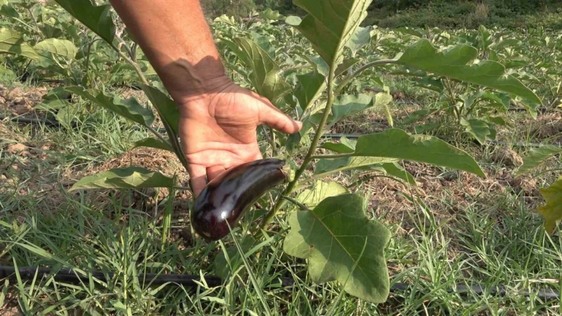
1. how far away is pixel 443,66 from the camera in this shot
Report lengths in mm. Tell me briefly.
The camera sees pixel 443,66 at a depth of 733 millimeters.
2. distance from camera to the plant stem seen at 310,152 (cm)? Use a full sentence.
In this image, the depth of the plant stem seen at 310,152 is roughly 78.7 centimeters.
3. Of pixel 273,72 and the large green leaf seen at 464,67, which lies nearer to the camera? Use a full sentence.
Looking at pixel 273,72 and the large green leaf seen at 464,67, the camera sits closer to the large green leaf seen at 464,67.
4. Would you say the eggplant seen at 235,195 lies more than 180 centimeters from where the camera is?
nope
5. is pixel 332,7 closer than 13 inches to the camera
nope
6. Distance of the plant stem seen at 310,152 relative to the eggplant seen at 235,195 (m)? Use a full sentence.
The direct distance between the eggplant seen at 235,195 and the plant stem seen at 310,152 works out to 0.113 meters.
